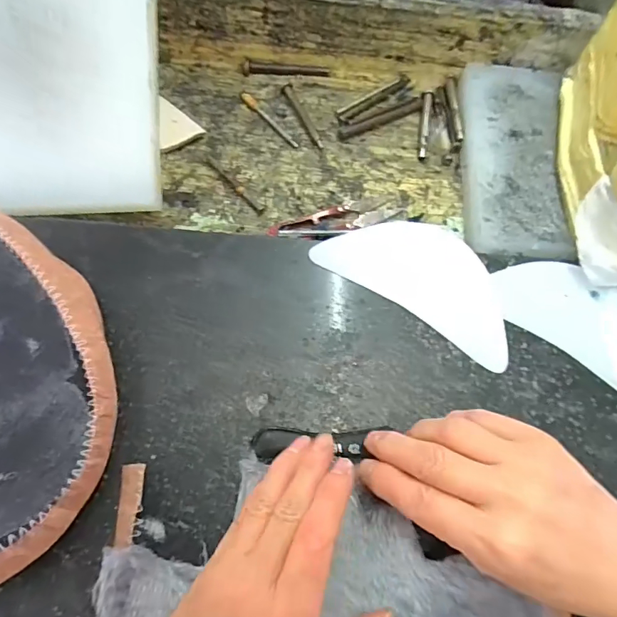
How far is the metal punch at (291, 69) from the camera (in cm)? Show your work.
Opposite edges: (242, 67), (328, 69)
Actual size ≈ 8.5 cm
Size in the image = √((328 - 242)² + (69 - 67)²) = 86 px
Focal length ≈ 440 px
Depth = focal length × actual size / size in the image = 440 × 8.5 / 86 = 43.5 cm
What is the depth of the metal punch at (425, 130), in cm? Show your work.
Opposite edges: (428, 91), (421, 161)
Actual size ≈ 6.6 cm
Size in the image = √((428 - 421)² + (161 - 91)²) = 70 px
Depth = focal length × actual size / size in the image = 440 × 6.6 / 70 = 41.5 cm
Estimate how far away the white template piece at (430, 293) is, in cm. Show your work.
Opposite edges: (312, 246), (507, 367)
Actual size ≈ 16.7 cm
Size in the image = √((507 - 312)² + (367 - 246)²) = 229 px
Depth = focal length × actual size / size in the image = 440 × 16.7 / 229 = 32.1 cm
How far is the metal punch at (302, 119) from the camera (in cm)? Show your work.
Opposite edges: (284, 85), (321, 151)
Actual size ≈ 7.0 cm
Size in the image = √((321 - 284)² + (151 - 85)²) = 76 px
Depth = focal length × actual size / size in the image = 440 × 7.0 / 76 = 40.5 cm
